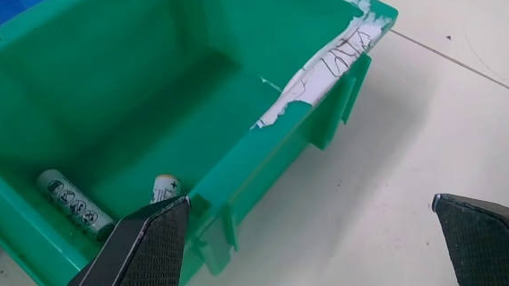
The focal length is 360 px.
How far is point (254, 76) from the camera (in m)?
0.248
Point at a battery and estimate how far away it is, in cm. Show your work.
Location: (168, 186)
Endpoints: (153, 189), (180, 189)
Size in the image = 180 - 153 = 27 px
True size: about 1.5 cm
Distance from the camera = focal length * true size / size in the image = 360 * 1.5 / 27 = 20.0 cm
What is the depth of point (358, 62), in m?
0.169
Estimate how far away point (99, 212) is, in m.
0.182
